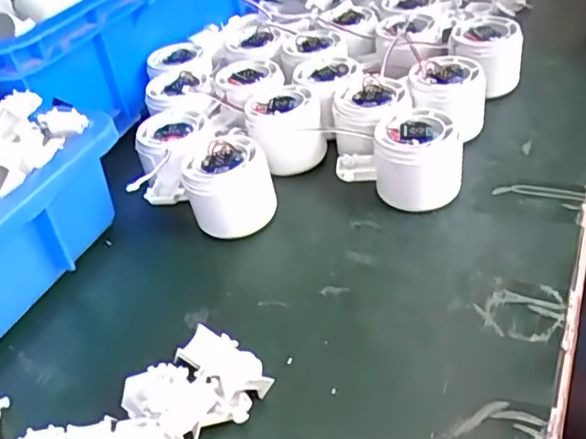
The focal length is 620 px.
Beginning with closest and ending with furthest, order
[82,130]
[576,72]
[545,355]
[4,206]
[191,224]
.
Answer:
1. [545,355]
2. [4,206]
3. [82,130]
4. [191,224]
5. [576,72]

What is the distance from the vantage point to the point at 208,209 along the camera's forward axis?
1.349ft

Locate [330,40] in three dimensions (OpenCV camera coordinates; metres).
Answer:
(0.033, -0.157, 0.541)

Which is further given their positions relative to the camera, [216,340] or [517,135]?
[517,135]

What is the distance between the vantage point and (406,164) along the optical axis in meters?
0.396

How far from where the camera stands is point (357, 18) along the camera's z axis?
0.572 m

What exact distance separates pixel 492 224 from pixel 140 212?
25.0cm

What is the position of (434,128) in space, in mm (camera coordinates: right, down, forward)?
(95, -61, 414)

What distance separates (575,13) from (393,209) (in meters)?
0.453

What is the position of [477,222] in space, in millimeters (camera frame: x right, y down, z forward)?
(122, 2, 409)

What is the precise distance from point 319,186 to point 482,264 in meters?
0.128

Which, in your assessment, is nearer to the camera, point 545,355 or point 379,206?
point 545,355

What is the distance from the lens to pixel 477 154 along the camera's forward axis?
0.464 m

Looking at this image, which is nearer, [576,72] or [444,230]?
[444,230]

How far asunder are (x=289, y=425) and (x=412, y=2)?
1.413ft

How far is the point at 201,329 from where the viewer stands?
13.64 inches

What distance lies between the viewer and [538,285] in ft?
1.175

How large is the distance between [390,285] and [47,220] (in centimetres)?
21.1

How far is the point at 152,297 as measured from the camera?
0.408 metres

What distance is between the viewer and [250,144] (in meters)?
0.418

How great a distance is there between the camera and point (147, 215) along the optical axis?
0.453m

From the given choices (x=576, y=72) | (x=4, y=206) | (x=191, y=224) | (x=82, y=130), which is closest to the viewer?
(x=4, y=206)

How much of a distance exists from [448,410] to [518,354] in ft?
0.169
